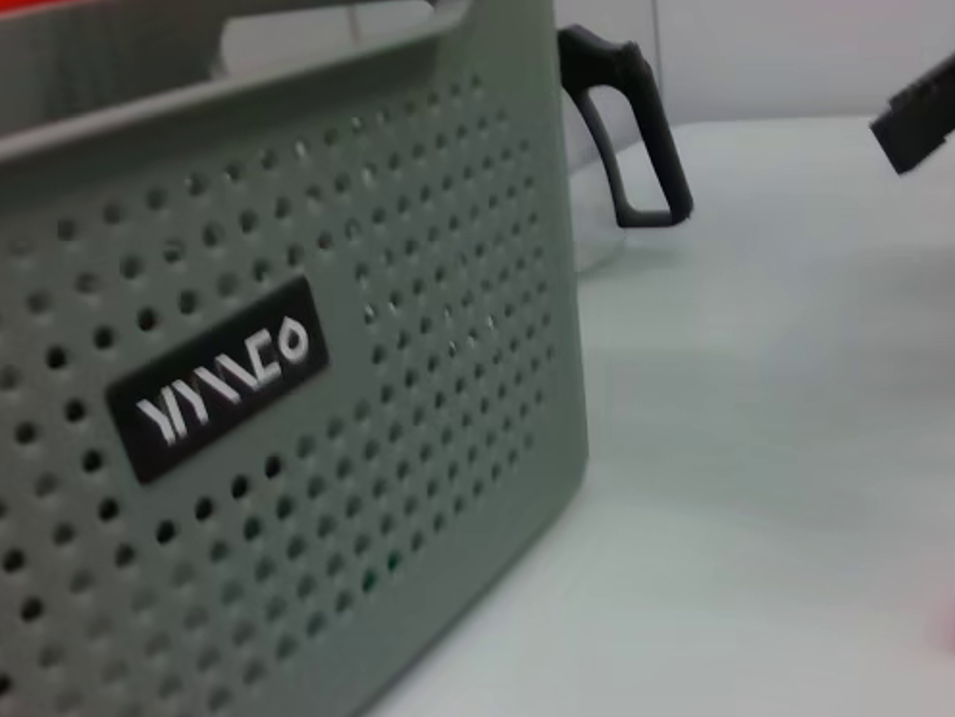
[request] The small black label width, in m?
[reply] 0.021
[request] Depth reading at the black handle at (593, 62), in m?
[reply] 0.579
[request] depth of the small black label
Answer in m.
[reply] 0.235
[request] Find the real distance, not the image one, between the black handle at (593, 62) and the small black label at (174, 407). Answer in m.
[reply] 0.409
